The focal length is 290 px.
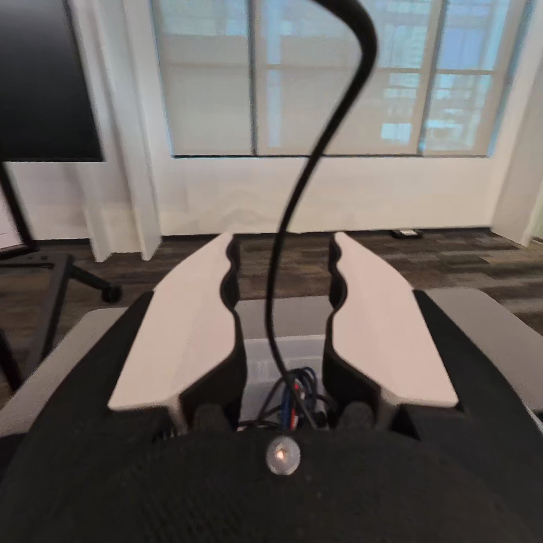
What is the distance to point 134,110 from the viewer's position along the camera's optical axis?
221.7cm

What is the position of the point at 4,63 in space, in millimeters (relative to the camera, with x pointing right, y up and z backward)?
(-855, 677, -952)

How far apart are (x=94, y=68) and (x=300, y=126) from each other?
1.553 m

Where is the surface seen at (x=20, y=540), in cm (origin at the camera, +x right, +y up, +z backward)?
(-3.7, -4.0, -5.0)

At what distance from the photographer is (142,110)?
2.316 meters

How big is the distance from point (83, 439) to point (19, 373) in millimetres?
954

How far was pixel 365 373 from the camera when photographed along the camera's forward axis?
0.068m

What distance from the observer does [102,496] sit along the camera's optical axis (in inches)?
1.96

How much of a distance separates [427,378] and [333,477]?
0.032 meters

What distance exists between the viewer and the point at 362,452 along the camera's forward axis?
0.171 feet

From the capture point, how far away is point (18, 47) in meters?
0.933

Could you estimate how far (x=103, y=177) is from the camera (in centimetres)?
230.4

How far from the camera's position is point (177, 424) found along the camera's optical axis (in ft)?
0.224

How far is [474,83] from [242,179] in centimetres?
222.3

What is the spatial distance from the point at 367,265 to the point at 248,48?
9.067ft

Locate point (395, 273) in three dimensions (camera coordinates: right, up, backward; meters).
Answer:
(0.043, 0.000, -0.099)

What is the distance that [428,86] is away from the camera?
2369 mm

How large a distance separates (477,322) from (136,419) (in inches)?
22.56
